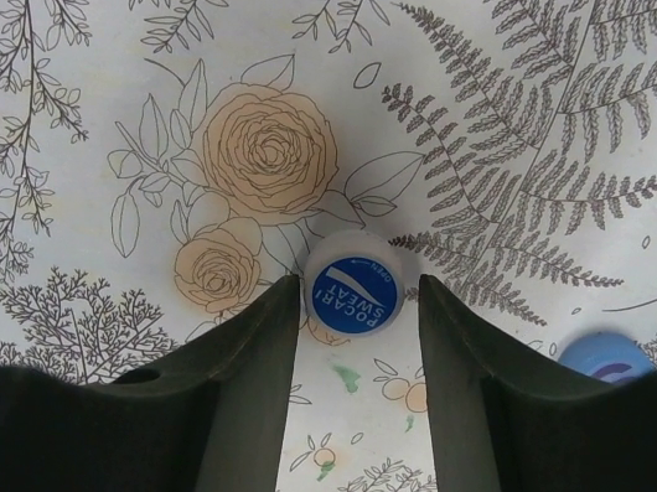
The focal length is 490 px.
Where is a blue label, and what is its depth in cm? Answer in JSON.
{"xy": [355, 291], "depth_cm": 13.7}
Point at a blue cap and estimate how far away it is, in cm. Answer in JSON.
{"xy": [603, 356], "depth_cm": 16.0}
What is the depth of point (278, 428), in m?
0.111
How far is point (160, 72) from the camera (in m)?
0.131
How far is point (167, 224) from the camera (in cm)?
14.6
